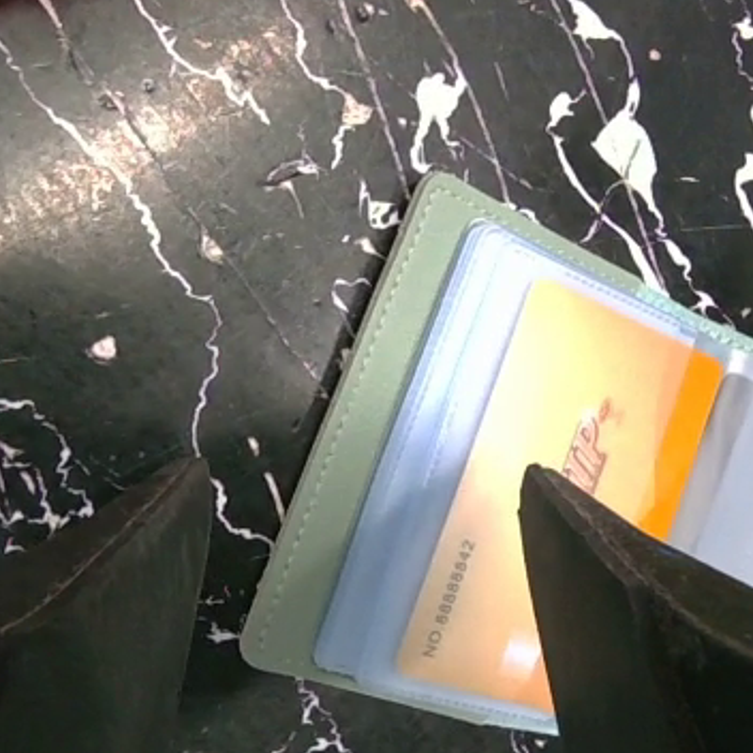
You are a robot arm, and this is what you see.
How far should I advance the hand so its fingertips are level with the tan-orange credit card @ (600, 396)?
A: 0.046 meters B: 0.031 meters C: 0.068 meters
B: 0.031 meters
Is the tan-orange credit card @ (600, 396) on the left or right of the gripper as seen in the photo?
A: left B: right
B: right
